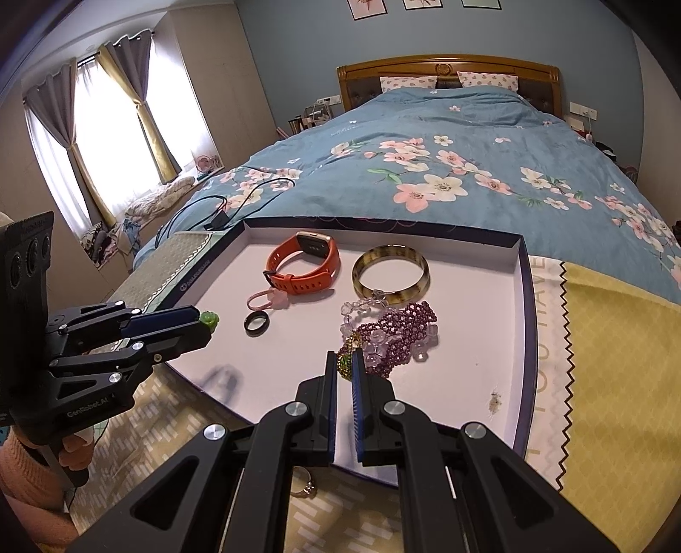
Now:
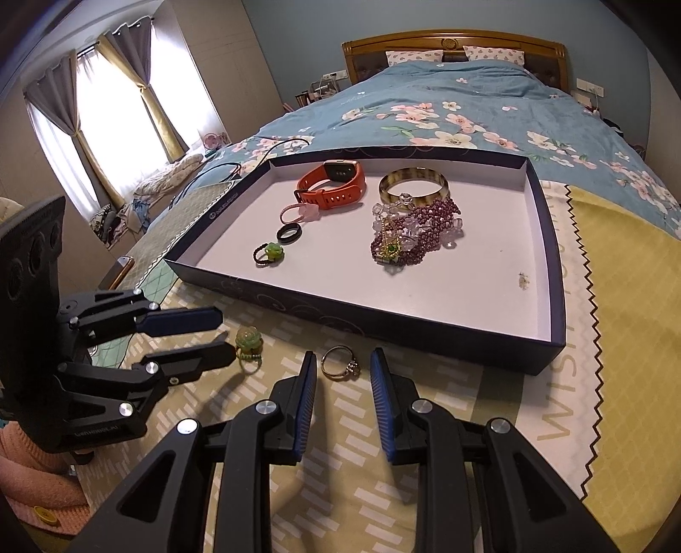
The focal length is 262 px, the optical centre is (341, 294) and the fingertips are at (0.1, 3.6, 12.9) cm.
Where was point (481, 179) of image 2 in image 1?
[466, 258]
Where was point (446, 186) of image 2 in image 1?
[426, 274]
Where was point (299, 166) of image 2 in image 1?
[273, 230]
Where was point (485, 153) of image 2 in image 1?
[474, 230]
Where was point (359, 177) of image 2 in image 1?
[332, 257]
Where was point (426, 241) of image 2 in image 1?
[395, 353]
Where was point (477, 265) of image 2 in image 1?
[448, 382]
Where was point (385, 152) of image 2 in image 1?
[362, 224]
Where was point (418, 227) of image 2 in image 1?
[388, 337]
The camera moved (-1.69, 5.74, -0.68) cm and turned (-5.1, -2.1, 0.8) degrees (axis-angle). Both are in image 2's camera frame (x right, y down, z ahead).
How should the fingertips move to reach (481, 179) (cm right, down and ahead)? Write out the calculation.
In image 1: (466, 258)
Lens distortion: too large to triangulate
Estimated depth: about 19.9 cm
Right of the camera: about 12.8 cm
Down from the camera: about -10.6 cm
From the fingertips = (right, down, depth) - fingertips = (12.8, -10.6, 19.9) - (0.1, 3.6, 12.9) = (12.7, -14.2, 7.0) cm
Between the fingers? no
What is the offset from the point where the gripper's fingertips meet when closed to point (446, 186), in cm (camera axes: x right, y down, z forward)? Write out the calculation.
In image 1: (426, 274)
Lens distortion: too large to triangulate
Estimated depth: about 19.3 cm
Right of the camera: about 8.7 cm
Down from the camera: about -9.0 cm
From the fingertips = (right, down, depth) - fingertips = (8.7, -9.0, 19.3) - (0.1, 3.6, 12.9) = (8.6, -12.6, 6.4) cm
Between the fingers? no
